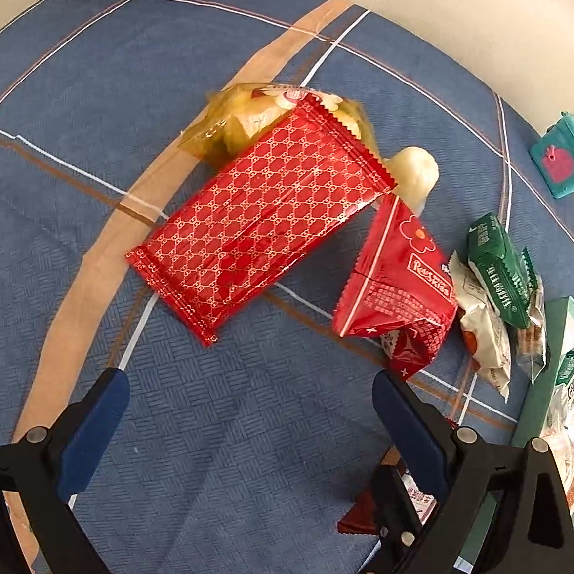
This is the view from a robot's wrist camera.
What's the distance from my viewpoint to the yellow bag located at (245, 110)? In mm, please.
Approx. 129mm.

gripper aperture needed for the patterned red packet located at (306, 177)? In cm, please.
Approx. 5.3cm.

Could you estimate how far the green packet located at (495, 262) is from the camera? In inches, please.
Approx. 4.8in.

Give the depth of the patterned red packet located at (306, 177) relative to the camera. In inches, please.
Approx. 5.0in.

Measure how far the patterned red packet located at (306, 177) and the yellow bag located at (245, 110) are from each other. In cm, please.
Approx. 4.6cm.

